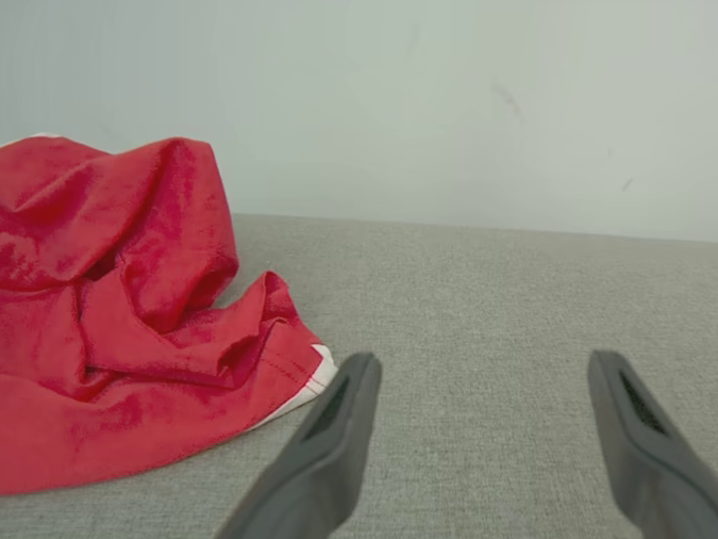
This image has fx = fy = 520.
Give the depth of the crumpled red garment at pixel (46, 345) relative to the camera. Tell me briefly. The depth is 10.3 in.
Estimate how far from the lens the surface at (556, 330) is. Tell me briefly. Around 11.4 in.
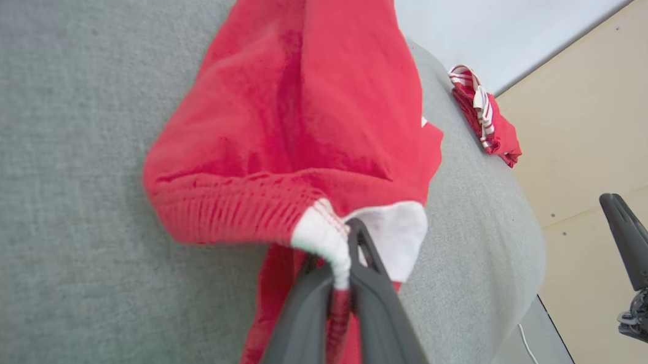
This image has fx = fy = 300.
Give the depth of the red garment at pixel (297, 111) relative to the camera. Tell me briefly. The depth is 5.6 in.
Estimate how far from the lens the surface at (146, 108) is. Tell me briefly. Around 5.2 in.
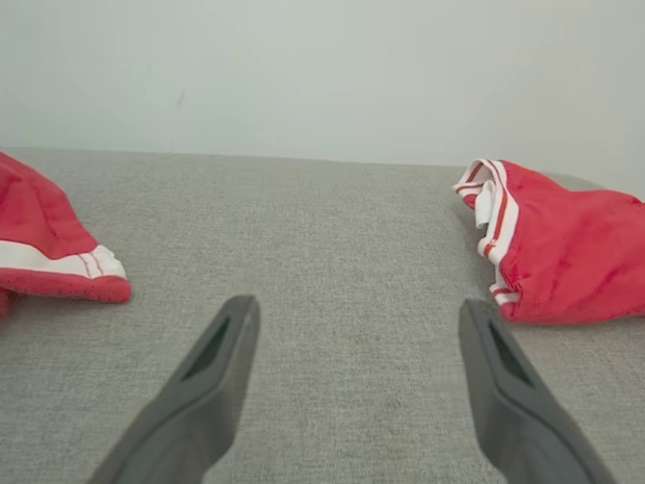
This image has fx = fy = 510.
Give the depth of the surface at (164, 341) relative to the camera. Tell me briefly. The depth is 9.4 in.
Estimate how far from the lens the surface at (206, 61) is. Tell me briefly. Around 23.5 in.
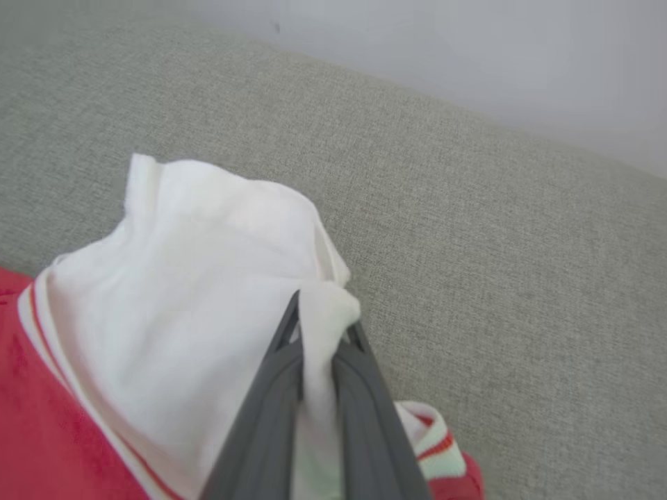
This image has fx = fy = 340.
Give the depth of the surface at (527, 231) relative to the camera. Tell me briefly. The depth is 7.2 in.
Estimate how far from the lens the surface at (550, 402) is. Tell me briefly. Around 5.9 in.
